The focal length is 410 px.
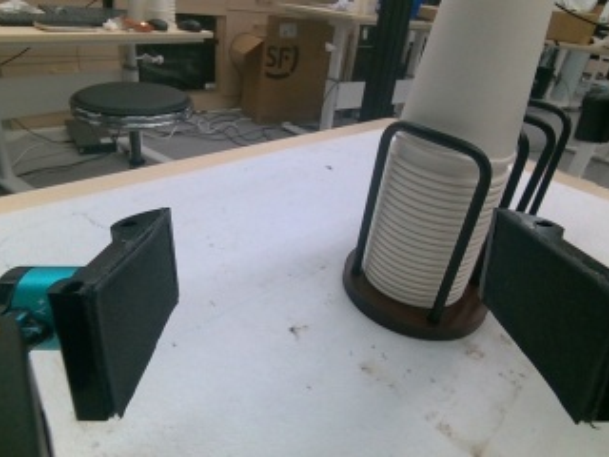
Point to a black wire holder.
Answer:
[432,237]

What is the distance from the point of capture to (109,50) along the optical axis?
68.95 inches

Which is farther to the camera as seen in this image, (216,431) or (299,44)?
(299,44)

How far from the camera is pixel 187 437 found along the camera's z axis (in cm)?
19.2

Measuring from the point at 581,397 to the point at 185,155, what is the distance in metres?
2.109

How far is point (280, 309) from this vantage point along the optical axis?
27.9cm

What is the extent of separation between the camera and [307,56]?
8.374 feet

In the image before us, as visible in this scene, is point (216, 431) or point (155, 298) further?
point (216, 431)

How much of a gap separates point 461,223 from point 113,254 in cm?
21.8

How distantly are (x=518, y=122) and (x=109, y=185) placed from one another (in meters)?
0.373

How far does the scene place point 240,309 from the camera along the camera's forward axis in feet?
0.898

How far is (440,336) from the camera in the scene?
26.9 centimetres

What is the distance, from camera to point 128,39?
129.8 centimetres

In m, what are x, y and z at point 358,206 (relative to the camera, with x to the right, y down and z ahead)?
(0.056, -0.023, 0.431)

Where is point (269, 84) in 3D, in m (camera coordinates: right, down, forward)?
(-0.219, -0.888, 2.533)

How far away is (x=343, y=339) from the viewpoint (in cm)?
26.0

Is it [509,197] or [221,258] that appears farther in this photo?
[221,258]

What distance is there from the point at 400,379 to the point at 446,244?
0.281 feet
